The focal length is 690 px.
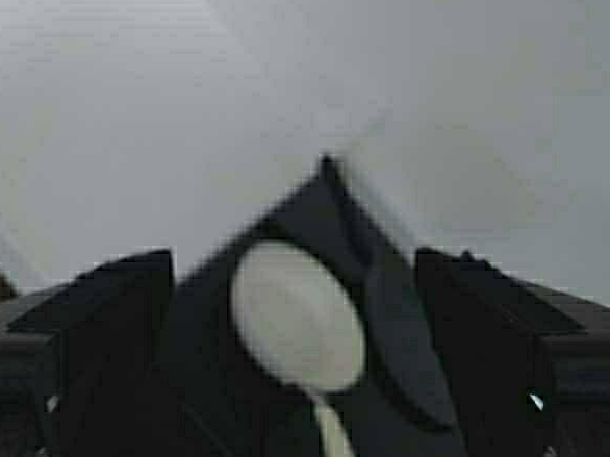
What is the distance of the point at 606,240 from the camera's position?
3.253ft

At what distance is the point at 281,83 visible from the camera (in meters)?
1.076

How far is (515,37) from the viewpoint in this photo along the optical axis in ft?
3.093

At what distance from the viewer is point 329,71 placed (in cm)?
104.4

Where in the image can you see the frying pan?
[402, 334]

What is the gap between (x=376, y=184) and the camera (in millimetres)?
1082

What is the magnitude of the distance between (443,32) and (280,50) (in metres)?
0.247

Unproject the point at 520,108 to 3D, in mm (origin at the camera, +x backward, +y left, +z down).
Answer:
(-971, -302, -168)

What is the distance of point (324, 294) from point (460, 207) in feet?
1.222

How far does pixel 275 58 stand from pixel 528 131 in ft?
1.283

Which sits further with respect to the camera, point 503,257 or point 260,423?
point 503,257

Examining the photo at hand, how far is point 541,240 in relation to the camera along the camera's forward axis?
1023 millimetres

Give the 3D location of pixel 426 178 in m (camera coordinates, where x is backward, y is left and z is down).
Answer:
(-1.051, -0.184, -0.076)

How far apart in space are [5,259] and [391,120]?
0.644 m

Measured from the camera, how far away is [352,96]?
3.428ft

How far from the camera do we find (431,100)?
3.312ft

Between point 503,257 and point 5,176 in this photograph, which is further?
point 503,257
